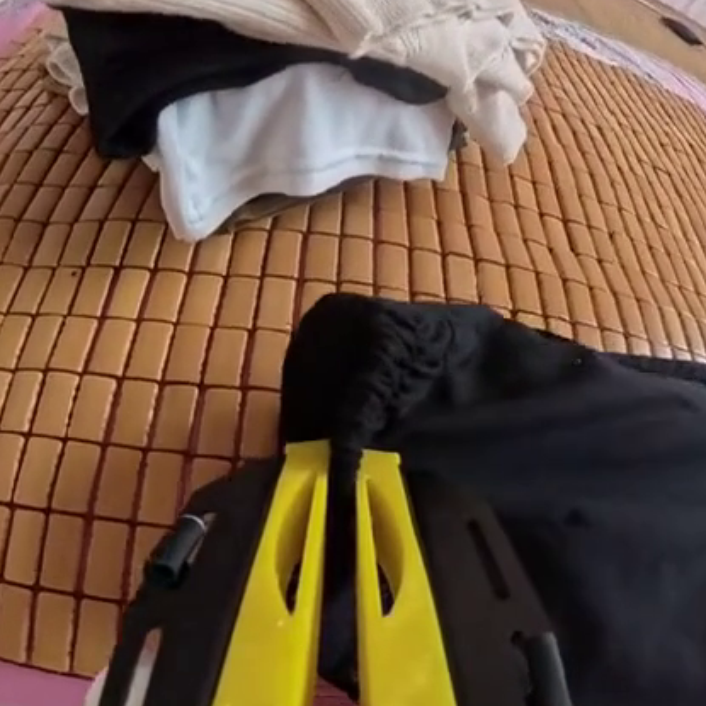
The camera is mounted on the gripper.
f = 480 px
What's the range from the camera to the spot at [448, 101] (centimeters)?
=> 28.5cm.
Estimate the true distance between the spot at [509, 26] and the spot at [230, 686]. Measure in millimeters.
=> 343mm.
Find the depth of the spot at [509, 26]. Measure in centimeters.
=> 25.7cm.
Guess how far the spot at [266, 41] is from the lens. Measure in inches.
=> 7.8in.
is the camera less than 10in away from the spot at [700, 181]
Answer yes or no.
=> No.
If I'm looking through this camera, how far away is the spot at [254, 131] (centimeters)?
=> 24.1cm.
